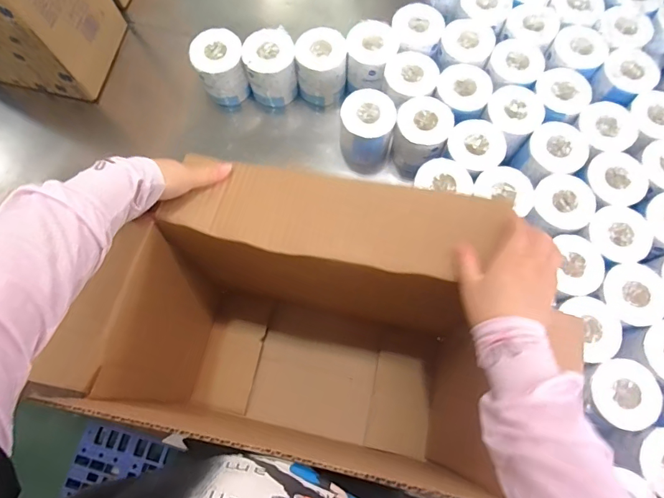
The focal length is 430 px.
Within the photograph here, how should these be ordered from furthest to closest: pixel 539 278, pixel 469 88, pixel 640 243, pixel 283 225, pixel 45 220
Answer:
pixel 469 88 → pixel 640 243 → pixel 283 225 → pixel 539 278 → pixel 45 220

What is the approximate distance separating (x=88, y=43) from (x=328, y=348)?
2.521 ft

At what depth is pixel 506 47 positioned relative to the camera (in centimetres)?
80.8

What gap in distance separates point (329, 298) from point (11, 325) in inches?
21.00

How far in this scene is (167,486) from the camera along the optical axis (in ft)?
0.823

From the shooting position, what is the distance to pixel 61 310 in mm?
332

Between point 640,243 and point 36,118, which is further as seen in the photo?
point 36,118

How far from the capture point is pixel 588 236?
27.61 inches

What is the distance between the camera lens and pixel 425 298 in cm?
74.1

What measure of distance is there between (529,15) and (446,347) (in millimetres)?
662

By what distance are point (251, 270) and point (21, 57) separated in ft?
1.959

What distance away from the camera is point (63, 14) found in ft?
2.559

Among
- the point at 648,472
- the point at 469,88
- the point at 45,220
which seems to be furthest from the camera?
the point at 469,88

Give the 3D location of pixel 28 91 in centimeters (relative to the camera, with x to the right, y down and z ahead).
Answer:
(-66.3, -34.5, 93.2)

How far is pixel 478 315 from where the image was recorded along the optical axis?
16.34 inches

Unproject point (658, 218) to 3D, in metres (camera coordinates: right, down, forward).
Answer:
(0.541, -0.051, 0.705)

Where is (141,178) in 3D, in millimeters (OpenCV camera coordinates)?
(-187, -69, 418)

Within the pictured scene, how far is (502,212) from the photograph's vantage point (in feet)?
1.413

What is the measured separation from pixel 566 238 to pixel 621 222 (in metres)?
0.093

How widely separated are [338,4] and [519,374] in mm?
887

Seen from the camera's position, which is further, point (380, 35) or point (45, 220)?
point (380, 35)

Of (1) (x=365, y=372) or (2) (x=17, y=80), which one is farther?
(2) (x=17, y=80)

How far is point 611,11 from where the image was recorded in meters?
0.831
